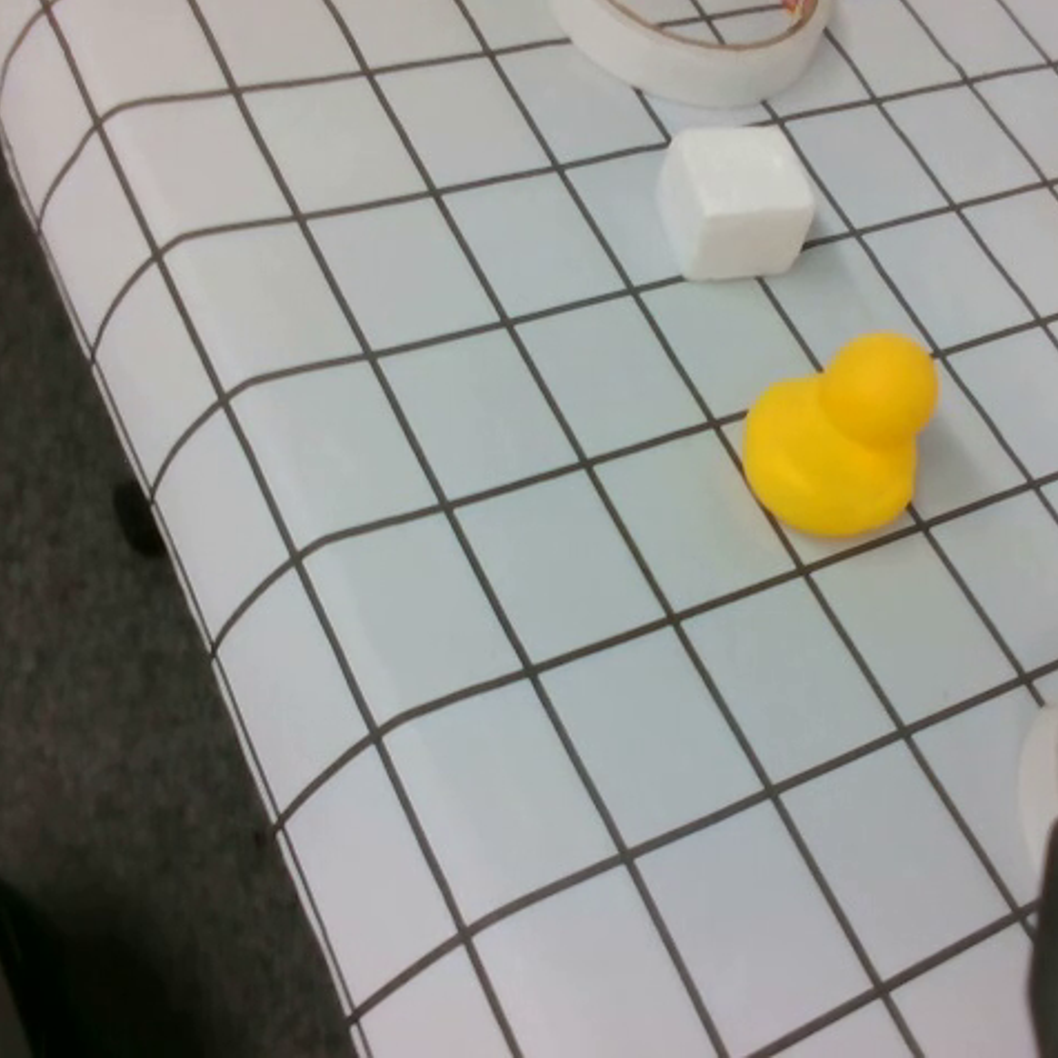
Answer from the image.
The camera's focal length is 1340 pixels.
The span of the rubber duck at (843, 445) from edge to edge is 0.045 m.
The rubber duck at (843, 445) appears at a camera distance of 0.354 m.
